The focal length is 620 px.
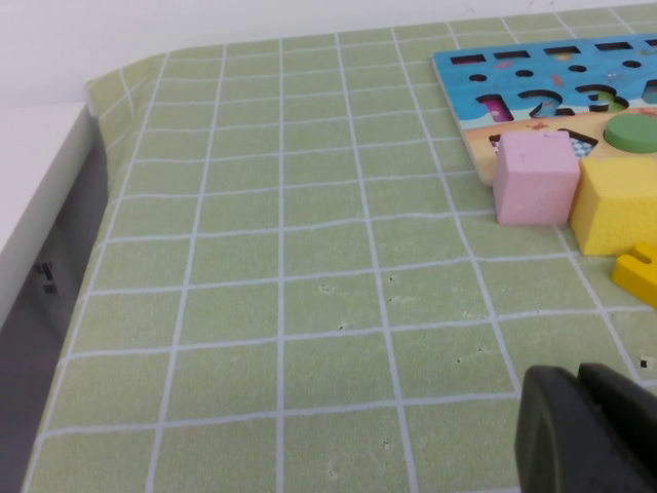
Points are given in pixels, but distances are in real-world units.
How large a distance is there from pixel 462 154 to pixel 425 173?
0.03 meters

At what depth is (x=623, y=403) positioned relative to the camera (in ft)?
0.32

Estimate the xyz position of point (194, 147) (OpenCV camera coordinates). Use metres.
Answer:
(-0.095, -0.073, 0.436)

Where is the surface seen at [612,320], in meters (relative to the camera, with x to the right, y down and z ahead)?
(0.131, 0.032, 0.294)

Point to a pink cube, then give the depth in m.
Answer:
[534, 177], 0.324 m

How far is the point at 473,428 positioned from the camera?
0.843 ft

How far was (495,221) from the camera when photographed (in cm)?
35.3

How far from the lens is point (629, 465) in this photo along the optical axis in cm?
7.9

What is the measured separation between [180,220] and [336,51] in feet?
0.83

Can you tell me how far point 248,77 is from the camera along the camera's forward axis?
1.703ft

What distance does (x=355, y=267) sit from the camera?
1.087 ft

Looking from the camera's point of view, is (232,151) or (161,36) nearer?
(232,151)

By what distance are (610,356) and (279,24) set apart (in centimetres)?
43.1

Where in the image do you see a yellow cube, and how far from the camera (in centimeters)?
(618,203), 30.3 centimeters

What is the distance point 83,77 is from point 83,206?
0.402 ft

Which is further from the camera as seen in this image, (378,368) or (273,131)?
(273,131)

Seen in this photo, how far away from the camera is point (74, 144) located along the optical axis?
55.1cm

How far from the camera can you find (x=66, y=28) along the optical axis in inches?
22.31

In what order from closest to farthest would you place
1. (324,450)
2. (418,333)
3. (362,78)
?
(324,450) → (418,333) → (362,78)
